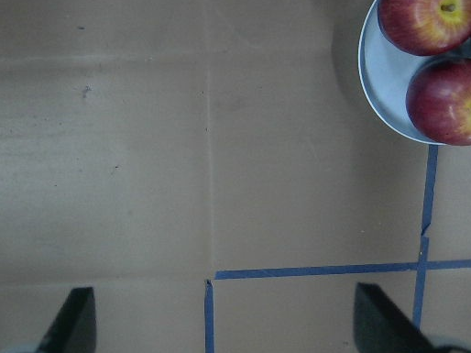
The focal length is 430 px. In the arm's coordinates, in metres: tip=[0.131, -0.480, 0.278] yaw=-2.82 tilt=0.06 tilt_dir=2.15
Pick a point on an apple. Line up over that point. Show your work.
Apple: pixel (430, 6)
Going straight down, the gripper lands at: (200, 157)
Gap right in the picture ~ 0.181 m
Gap up in the picture ~ 0.132 m
Picture right, in the arm's axes = (cos(yaw), sin(yaw)) = (cos(-2.82), sin(-2.82)) = (-0.949, -0.316)
Picture up, in the arm's axes = (-sin(yaw), cos(yaw)) = (0.316, -0.949)
Move = gap right * picture right + gap up * picture up = 0.181 * (-0.949, -0.316) + 0.132 * (0.316, -0.949) = (-0.130, -0.182) m
Goal = tip + move = (0.131, -0.480) + (-0.130, -0.182) = (0.001, -0.662) m
Distance to move = sqrt((-0.130)**2 + (-0.182)**2) = 0.224 m
Already lined up (within 0.02 m)? 0.224 >= 0.02, so no
